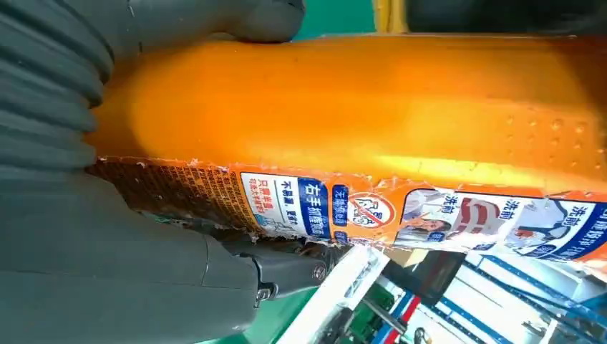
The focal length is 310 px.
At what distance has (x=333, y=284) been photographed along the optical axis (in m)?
0.806
